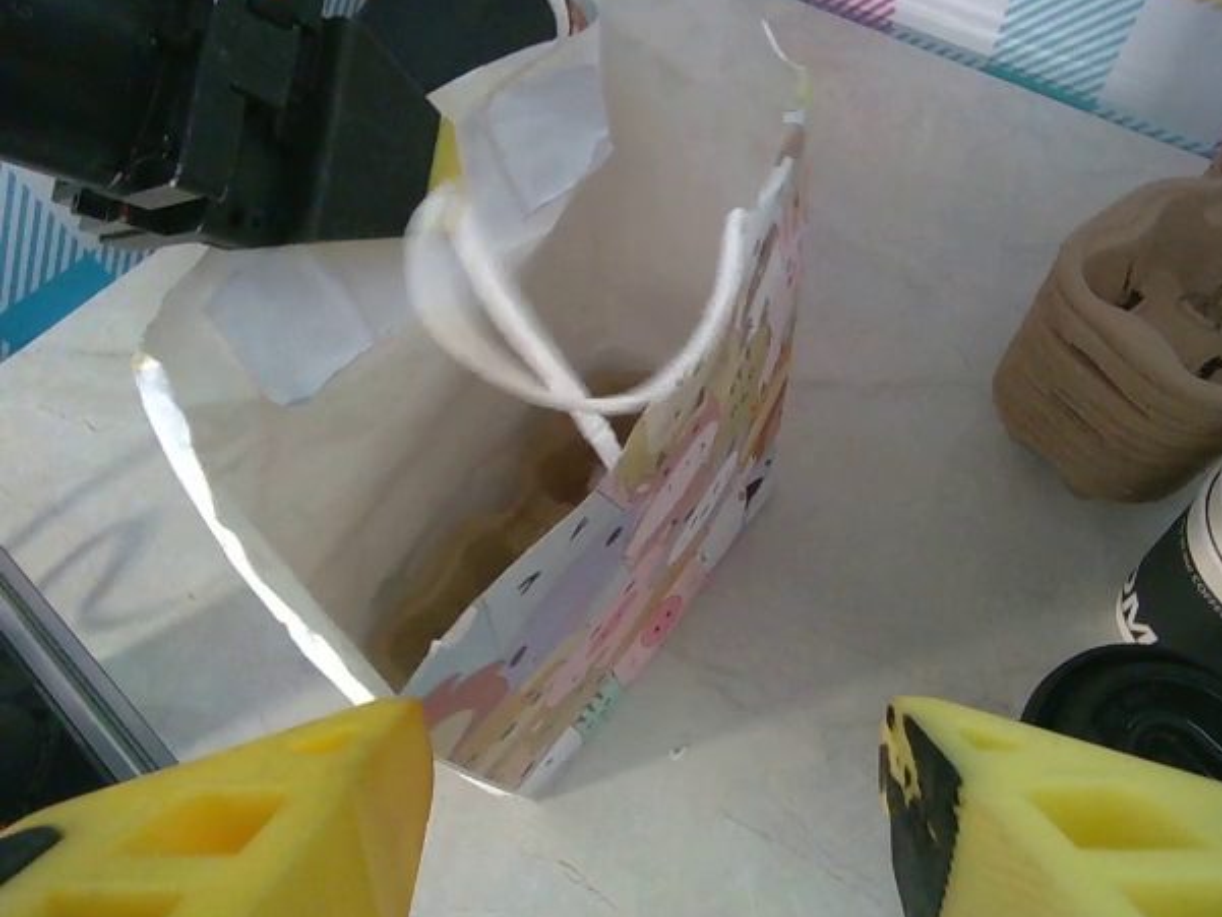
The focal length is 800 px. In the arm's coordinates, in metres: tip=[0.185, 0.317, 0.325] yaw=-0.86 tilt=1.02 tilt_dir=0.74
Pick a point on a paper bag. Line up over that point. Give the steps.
Paper bag: pixel (340, 456)
Where the gripper would land: (690, 888)
Error right in the image ~ -0.098 m
Error up in the image ~ 0.105 m
Image right, in the arm's axes = (cos(yaw), sin(yaw)) = (cos(-0.86), sin(-0.86)) = (0.652, -0.758)
Image up, in the arm's axes = (-sin(yaw), cos(yaw)) = (0.758, 0.652)
Move = error right * image right + error up * image up = -0.098 * (0.652, -0.758) + 0.105 * (0.758, 0.652) = (0.016, 0.143) m
New position = tip + move = (0.185, 0.317) + (0.016, 0.143) = (0.201, 0.460) m
Distance to move = sqrt(0.016**2 + 0.143**2) = 0.144 m
Lined up before moving (within 0.02 m)? 0.144 >= 0.02, so no
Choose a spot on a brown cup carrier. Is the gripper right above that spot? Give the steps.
Brown cup carrier: pixel (1153, 348)
Where the gripper would land: (690, 888)
Error right in the image ~ 0.196 m
Error up in the image ~ 0.181 m
Image right, in the arm's axes = (cos(yaw), sin(yaw)) = (cos(-0.86), sin(-0.86)) = (0.652, -0.758)
Image up, in the arm's axes = (-sin(yaw), cos(yaw)) = (0.758, 0.652)
Move = error right * image right + error up * image up = 0.196 * (0.652, -0.758) + 0.181 * (0.758, 0.652) = (0.265, -0.031) m
New position = tip + move = (0.185, 0.317) + (0.265, -0.031) = (0.450, 0.286) m
Distance to move = sqrt(0.265**2 + (-0.031)**2) = 0.267 m
Lined up (within 0.02 m)? 0.267 >= 0.02, so no
